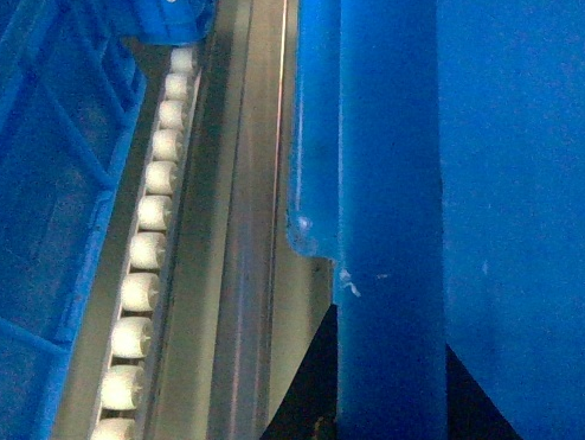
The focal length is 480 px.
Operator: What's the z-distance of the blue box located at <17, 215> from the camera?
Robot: 0.290 m
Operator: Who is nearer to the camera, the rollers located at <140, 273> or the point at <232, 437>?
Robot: The point at <232, 437>
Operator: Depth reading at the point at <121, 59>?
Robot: 0.449 m
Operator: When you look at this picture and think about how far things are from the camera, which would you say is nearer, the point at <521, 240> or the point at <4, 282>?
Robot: The point at <521, 240>
